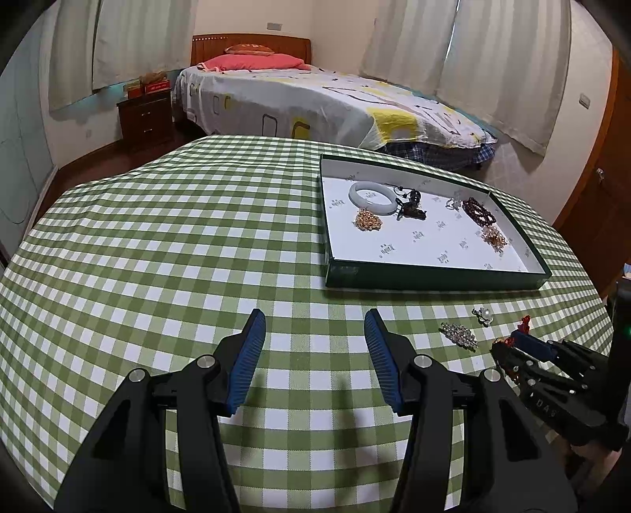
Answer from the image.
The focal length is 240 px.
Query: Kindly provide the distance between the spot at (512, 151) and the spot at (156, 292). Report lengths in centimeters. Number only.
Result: 198.7
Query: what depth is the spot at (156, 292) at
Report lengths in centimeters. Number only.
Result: 17.7
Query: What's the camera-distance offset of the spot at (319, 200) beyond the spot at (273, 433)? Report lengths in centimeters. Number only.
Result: 18.2
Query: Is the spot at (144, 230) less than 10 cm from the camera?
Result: No.
